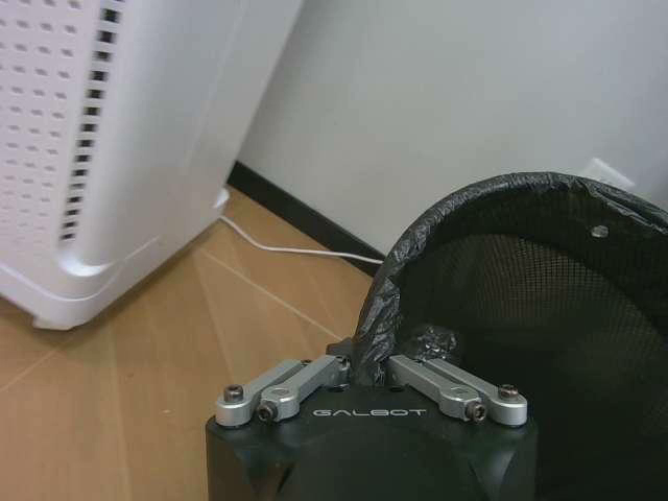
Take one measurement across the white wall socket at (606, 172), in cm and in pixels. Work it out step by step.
Physical size ≈ 8.5 cm
Edges: (586, 166), (634, 181)
Size in the image = √((634 - 586)² + (181 - 166)²) = 50 px
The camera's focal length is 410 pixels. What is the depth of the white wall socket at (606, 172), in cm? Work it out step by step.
Depth = focal length · physical size / size in the image = 410 · 8.5 / 50 = 69.7 cm
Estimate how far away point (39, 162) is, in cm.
32.6
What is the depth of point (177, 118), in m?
0.36
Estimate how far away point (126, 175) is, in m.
0.35
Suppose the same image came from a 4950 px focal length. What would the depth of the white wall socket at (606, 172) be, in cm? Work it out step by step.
Depth = focal length · physical size / size in the image = 4950 · 8.5 / 50 = 841.5 cm
